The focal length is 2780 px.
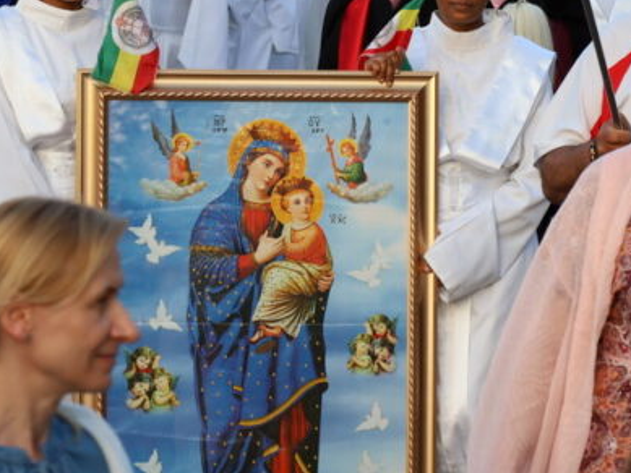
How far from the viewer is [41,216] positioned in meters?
4.14

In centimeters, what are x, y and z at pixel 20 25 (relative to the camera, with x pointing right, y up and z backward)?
(-79, 57, -753)

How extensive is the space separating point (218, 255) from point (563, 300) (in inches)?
63.7

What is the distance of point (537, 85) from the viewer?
7503 mm

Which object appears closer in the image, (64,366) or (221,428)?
(64,366)

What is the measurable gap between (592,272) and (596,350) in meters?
0.18

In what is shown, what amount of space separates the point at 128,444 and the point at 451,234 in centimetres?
104

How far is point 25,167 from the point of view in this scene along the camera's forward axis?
735cm

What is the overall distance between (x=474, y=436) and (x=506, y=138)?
1.33 m

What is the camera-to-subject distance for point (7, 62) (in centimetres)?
745

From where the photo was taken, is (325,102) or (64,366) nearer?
(64,366)

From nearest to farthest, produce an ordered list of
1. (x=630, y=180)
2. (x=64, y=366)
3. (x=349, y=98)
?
1. (x=64, y=366)
2. (x=630, y=180)
3. (x=349, y=98)

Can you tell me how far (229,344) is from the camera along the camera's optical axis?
7.39 metres

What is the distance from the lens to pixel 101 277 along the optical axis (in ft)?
13.5

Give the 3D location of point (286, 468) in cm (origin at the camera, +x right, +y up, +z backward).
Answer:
(-8, -62, -744)

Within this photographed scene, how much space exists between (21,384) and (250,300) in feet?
10.7

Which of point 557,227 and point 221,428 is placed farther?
point 221,428

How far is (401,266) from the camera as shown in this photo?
739cm

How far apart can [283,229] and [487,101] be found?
2.17 feet

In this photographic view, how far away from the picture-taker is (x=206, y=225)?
24.1 feet

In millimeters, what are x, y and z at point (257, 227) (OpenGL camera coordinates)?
(-154, 24, -7358)

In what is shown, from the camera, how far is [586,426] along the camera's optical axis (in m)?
5.88

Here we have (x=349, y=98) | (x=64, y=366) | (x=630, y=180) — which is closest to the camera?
(x=64, y=366)
